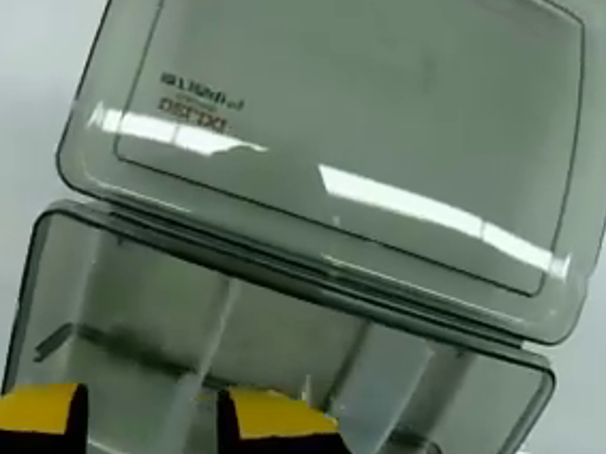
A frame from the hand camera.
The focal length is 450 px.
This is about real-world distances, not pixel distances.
What is the direct line distance between the spot at pixel (123,52) and the spot at pixel (37,3)? Tell me briefly.
The distance is about 6.4 centimeters.

Let me know the depth of the spot at pixel (123,52). Tell me briefly.
11.1 centimeters from the camera.

Tell me the distance from the viewpoint to the spot at pixel (373,135). Tell me briefly.
Looks like 12.4 centimeters.

